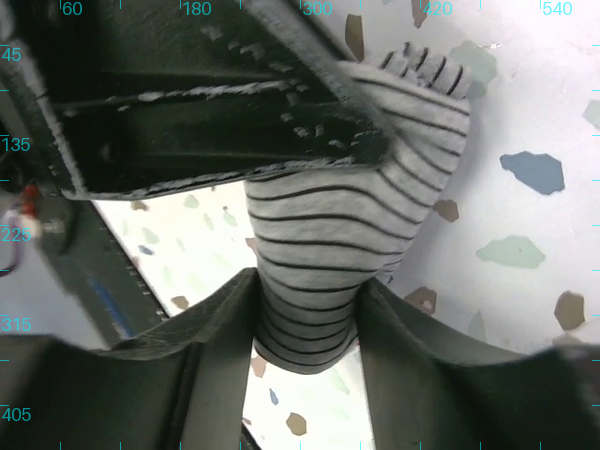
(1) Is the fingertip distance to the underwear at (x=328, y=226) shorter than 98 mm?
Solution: yes
